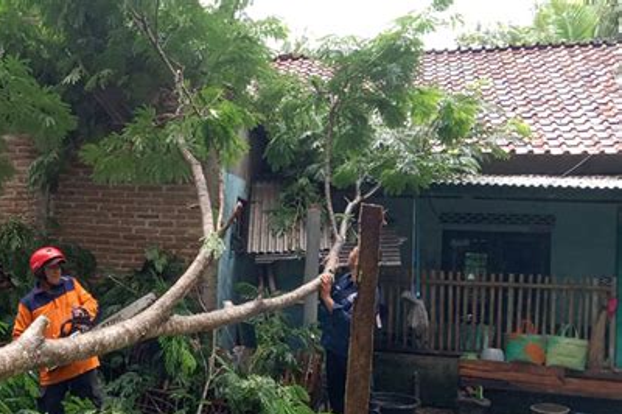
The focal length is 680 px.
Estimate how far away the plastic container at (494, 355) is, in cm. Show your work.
Opposite edges: (481, 354), (504, 355)
True size ≈ 25.8 cm
Apparent size = sqrt((504 - 481)^2 + (355 - 354)^2) = 23 px
Distance from the camera = focal length * true size / apparent size = 680 * 25.8 / 23 = 762.8 cm
